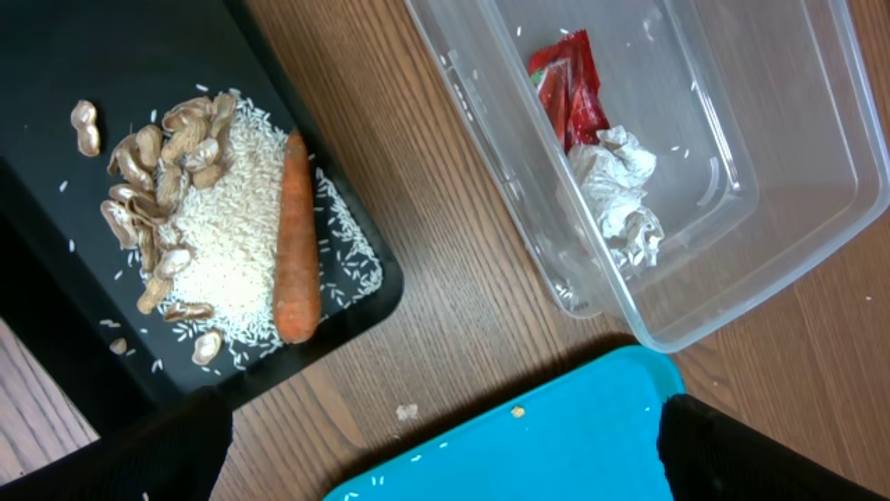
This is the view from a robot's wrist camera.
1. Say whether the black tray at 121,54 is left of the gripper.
Yep.
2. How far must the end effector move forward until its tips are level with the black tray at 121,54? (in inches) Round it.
I'd say 8 inches.
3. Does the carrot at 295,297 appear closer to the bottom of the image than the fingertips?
Nope.
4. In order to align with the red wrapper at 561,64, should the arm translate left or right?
right
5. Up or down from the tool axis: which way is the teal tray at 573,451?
Move the gripper down.
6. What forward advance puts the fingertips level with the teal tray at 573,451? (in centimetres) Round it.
Approximately 18 centimetres.
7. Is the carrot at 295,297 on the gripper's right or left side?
Going by the photo, left.
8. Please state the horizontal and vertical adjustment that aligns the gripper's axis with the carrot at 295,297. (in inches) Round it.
You'd move 3 inches to the left and 3 inches down.
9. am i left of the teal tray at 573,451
Yep.
